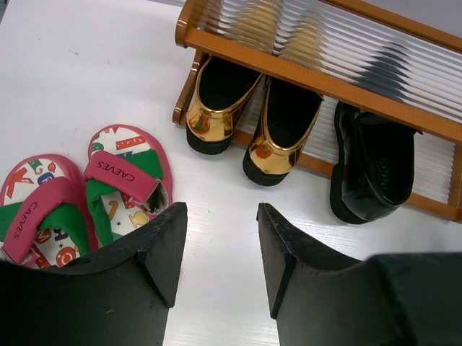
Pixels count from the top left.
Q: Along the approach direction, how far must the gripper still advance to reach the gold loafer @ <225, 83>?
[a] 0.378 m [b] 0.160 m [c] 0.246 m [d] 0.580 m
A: [c] 0.246 m
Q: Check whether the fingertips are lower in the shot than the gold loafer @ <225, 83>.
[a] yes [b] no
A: [a] yes
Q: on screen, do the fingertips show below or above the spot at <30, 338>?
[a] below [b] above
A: [b] above
